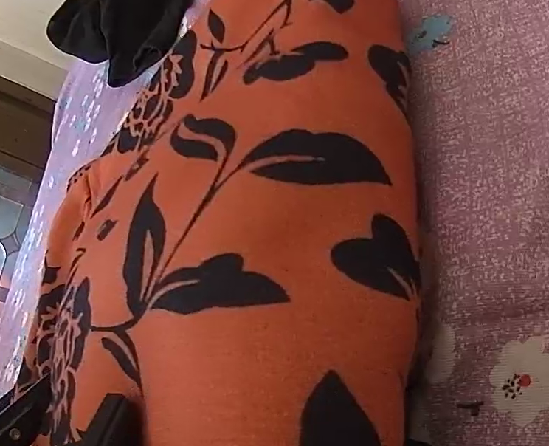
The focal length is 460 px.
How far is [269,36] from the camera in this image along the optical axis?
0.143 meters

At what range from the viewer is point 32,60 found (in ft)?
3.541

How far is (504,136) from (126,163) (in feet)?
0.547

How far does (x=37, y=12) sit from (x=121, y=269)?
1.122 metres

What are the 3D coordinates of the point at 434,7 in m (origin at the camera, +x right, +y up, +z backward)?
(0.065, 0.088, -0.160)

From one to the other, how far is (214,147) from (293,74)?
3.0 cm

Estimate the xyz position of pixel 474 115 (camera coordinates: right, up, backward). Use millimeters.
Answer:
(62, 34, -127)

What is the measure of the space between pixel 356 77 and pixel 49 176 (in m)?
0.659

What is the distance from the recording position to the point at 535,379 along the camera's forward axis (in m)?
0.085

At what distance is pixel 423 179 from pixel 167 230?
0.076 metres

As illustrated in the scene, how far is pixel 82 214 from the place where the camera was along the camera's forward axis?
0.796ft

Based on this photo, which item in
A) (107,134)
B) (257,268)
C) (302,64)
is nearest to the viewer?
(257,268)

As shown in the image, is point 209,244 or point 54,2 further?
point 54,2

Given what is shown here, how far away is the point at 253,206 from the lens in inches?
4.00

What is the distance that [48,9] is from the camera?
0.933 m

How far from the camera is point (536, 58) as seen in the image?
0.118m

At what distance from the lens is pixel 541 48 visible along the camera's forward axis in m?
0.118

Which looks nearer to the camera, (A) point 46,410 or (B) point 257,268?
(B) point 257,268

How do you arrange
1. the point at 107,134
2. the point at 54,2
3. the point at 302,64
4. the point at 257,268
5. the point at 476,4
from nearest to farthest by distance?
the point at 257,268, the point at 302,64, the point at 476,4, the point at 107,134, the point at 54,2

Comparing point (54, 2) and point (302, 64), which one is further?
point (54, 2)

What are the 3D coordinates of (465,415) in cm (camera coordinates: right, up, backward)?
(4.6, -4.3, -9.3)

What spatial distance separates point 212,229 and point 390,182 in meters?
0.044

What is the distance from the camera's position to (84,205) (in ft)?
0.798
